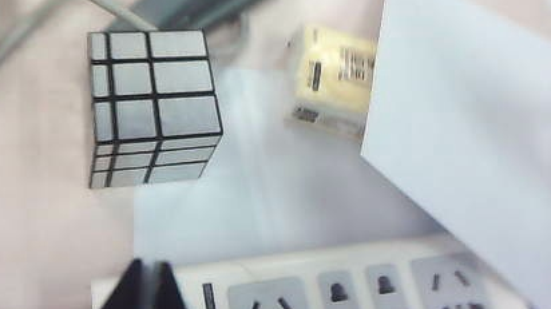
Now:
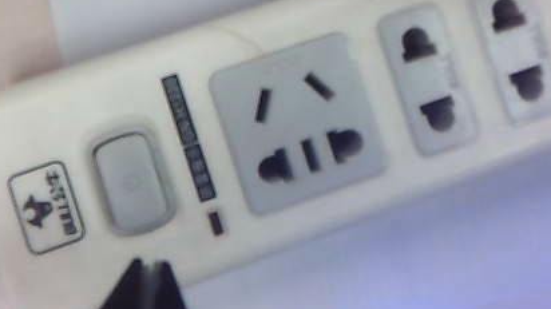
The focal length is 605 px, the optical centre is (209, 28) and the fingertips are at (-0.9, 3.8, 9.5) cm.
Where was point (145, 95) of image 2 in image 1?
[193, 292]
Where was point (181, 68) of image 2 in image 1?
[213, 281]
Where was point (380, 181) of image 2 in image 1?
out of view
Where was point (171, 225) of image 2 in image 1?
out of view
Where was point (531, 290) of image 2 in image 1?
out of view
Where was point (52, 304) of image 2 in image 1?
out of view
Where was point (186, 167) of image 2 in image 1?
out of view
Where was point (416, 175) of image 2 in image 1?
out of view
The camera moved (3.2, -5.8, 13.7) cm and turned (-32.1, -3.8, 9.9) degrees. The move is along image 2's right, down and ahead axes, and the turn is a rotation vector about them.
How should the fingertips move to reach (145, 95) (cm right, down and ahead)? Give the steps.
Match in image 1: (193, 292)
Lens distortion: small
With the camera's turn undone = (193, 292) rotated by (32.1, 3.8, -9.9) degrees = (247, -66)
Shift in y = -66 - 95 = -161 px
Pixels from centre = -66 - 28 = -94 px
Depth = (focal length * move down - pixels from centre * move ahead) / shift = (605 * (-5.8) - (-94) * 13.7) / (-161) = (-3509 - (-1287.8)) / (-161) = -2221.2 / (-161) = 13.8 cm
Right of the camera = (x - centre x) * depth / focal length = (145 - 209) * 13.8 / 605 = -1.5 cm
Down from the camera = (y - centre y) * depth / focal length = (95 - 28) * 13.8 / 605 = 1.5 cm
From the fingertips = (right, down, depth) - fingertips = (-1.5, 1.5, 13.8) - (-0.9, 3.8, 9.5) = (-0.6, -2.3, 4.3) cm
Would the fingertips close on that exact spot? no
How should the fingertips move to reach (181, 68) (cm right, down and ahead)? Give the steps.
Match in image 1: (213, 281)
Lens distortion: small
With the camera's turn undone = (213, 281) rotated by (32.1, 3.8, -9.9) degrees = (265, -78)
Shift in y = -78 - 68 = -146 px
Pixels from centre = -78 - 28 = -106 px
Depth = (focal length * move down - pixels from centre * move ahead) / shift = (605 * (-5.8) - (-106) * 13.7) / (-146) = (-3509 - (-1452.2)) / (-146) = -2056.8 / (-146) = 14.1 cm
Right of the camera = (x - centre x) * depth / focal length = (181 - 209) * 14.1 / 605 = -0.7 cm
Down from the camera = (y - centre y) * depth / focal length = (68 - 28) * 14.1 / 605 = 0.9 cm
From the fingertips = (right, down, depth) - fingertips = (-0.7, 0.9, 14.1) - (-0.9, 3.8, 9.5) = (0.2, -2.9, 4.6) cm
Would the fingertips close on that exact spot? no
